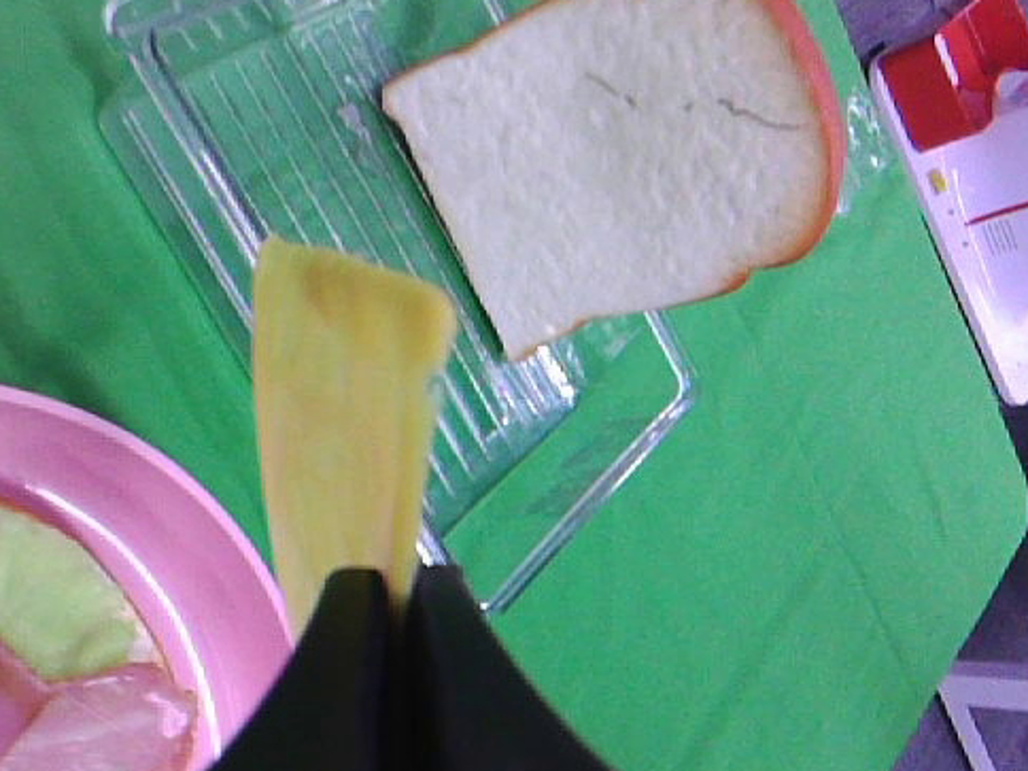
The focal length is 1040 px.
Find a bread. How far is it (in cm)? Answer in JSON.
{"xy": [631, 147], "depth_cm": 31.1}
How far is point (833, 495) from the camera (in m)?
0.496
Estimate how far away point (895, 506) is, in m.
0.527
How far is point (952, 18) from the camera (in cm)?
162.5
